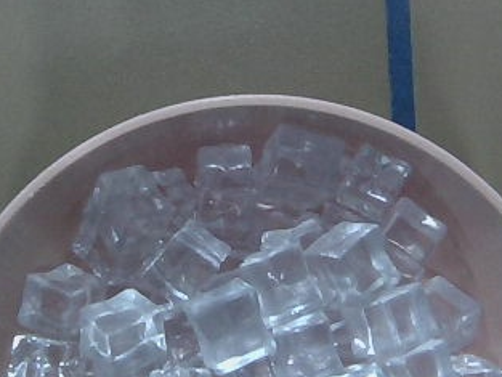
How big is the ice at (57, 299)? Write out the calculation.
Real size ≈ 2.6 cm
Edges: (41, 332), (74, 266)
Apparent size = √((74 - 41)² + (332 - 266)²) = 74 px
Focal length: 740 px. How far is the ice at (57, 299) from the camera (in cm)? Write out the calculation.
Depth = focal length · real size / apparent size = 740 · 2.6 / 74 = 26.0 cm
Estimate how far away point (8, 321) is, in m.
0.27
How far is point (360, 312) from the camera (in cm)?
26.1
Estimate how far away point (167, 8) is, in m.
0.32
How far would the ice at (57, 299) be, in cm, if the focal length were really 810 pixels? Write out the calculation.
Depth = focal length · real size / apparent size = 810 · 2.6 / 74 = 28.5 cm
